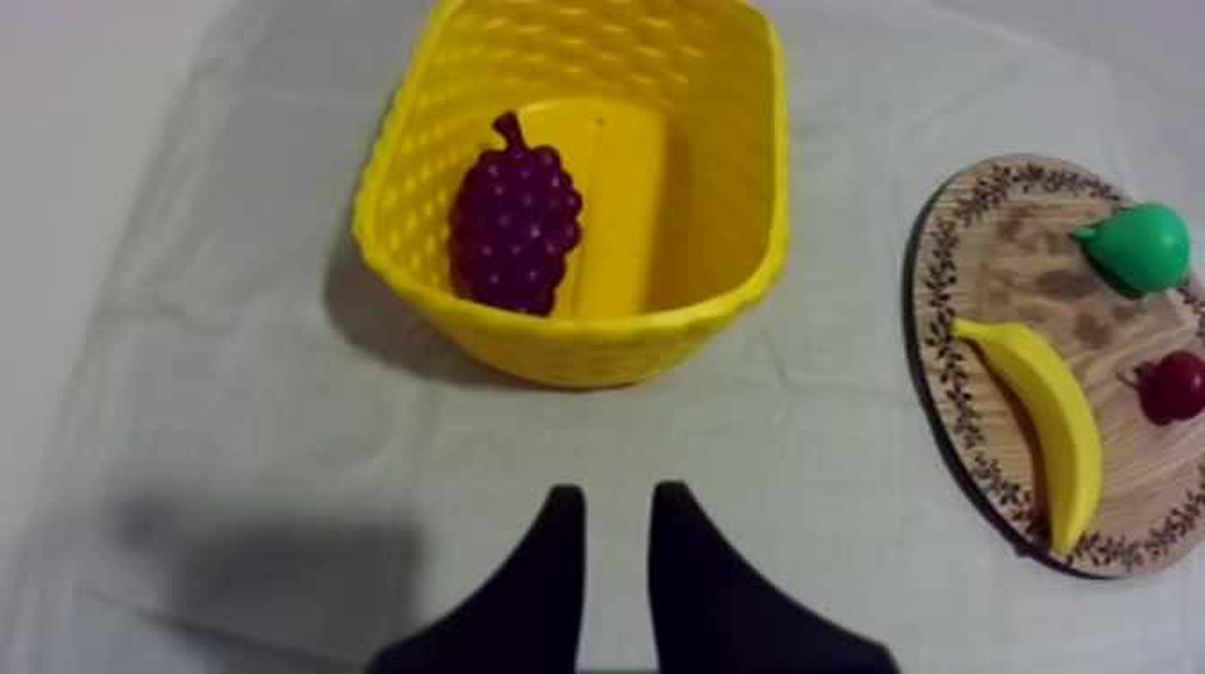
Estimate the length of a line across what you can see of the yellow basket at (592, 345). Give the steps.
Physical size: about 19.8 cm
Edges: (357, 194), (786, 194)
Apparent size = 786 - 357 = 429 px
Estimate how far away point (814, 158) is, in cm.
45.2
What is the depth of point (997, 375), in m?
0.395
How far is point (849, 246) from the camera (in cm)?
42.5
